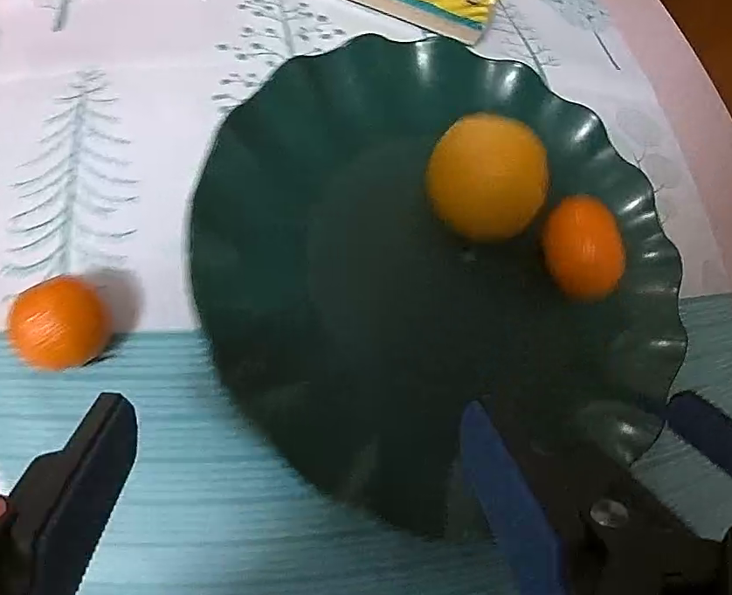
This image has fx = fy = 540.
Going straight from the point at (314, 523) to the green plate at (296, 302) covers 8.9 centimetres.
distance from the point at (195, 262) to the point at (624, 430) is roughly 20.0 centimetres
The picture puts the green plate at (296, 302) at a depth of 21.7 centimetres.
